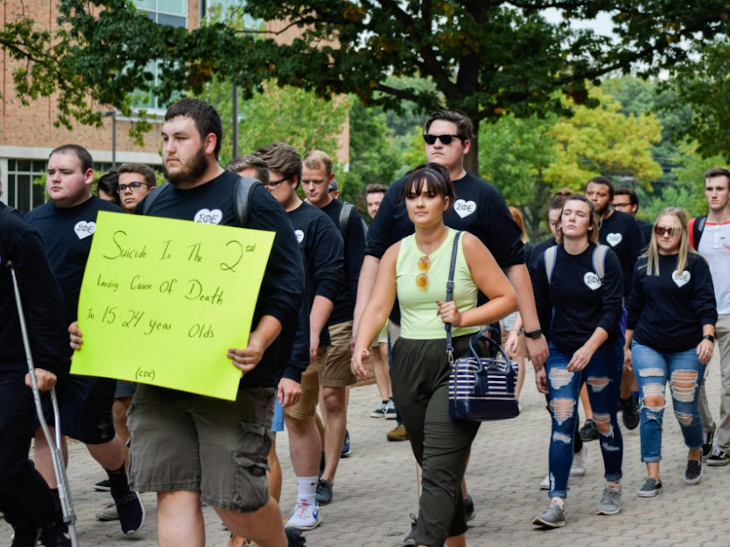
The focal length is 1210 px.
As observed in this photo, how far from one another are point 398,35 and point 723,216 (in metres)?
12.1

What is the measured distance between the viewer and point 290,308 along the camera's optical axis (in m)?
4.49

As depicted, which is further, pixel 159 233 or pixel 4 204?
pixel 4 204

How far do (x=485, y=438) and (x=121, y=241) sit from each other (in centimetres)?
640

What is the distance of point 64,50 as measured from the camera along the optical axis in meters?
20.5

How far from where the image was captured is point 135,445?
4.48 meters

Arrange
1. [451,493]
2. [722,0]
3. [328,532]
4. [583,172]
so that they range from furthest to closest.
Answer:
[583,172], [722,0], [328,532], [451,493]

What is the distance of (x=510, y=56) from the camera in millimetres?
21033

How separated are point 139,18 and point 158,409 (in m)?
17.0

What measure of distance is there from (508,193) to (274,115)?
16.4 meters

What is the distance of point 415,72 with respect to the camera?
22306 mm

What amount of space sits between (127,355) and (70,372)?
0.80ft

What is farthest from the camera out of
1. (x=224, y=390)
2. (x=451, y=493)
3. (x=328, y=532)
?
(x=328, y=532)

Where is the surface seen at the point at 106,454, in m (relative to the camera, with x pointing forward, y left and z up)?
(6.65, 1.42, -1.00)

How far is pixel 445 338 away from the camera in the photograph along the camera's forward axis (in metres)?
5.45

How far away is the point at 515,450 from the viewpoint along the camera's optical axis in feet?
31.9

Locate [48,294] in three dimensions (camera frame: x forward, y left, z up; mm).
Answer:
(5513, 1440, -94)

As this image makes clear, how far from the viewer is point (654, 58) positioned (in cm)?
2235

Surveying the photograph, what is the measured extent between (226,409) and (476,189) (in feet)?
7.40

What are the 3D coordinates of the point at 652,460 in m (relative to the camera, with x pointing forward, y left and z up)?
(7.89, -1.89, -1.23)

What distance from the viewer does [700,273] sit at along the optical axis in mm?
8025

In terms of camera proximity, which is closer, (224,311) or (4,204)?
(224,311)

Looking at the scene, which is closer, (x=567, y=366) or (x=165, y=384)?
(x=165, y=384)
